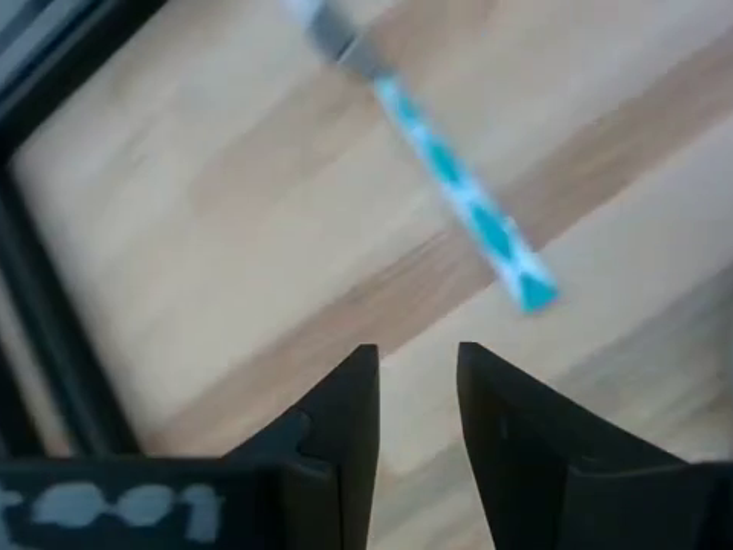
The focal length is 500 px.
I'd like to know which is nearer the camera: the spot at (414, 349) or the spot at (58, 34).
spot at (414, 349)

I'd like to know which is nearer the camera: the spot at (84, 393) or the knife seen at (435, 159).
knife seen at (435, 159)

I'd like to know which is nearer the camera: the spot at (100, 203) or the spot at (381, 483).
spot at (381, 483)

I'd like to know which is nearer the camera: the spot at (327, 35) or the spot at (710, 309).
spot at (710, 309)

